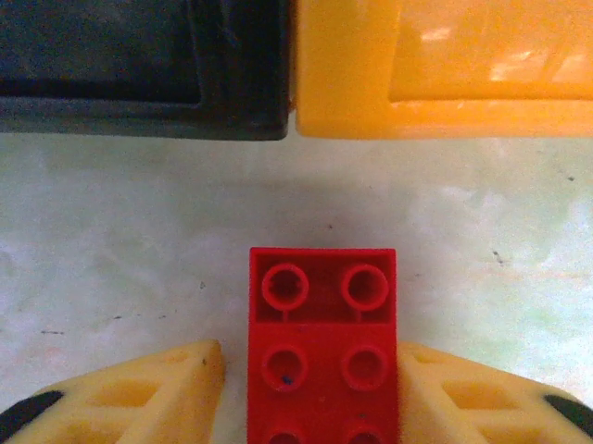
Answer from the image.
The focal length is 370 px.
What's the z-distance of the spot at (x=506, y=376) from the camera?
0.070 metres

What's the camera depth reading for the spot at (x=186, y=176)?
0.097 metres

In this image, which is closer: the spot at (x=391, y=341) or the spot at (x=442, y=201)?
The spot at (x=391, y=341)

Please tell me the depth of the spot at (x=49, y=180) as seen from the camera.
0.096 metres

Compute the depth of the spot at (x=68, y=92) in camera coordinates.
0.065 metres

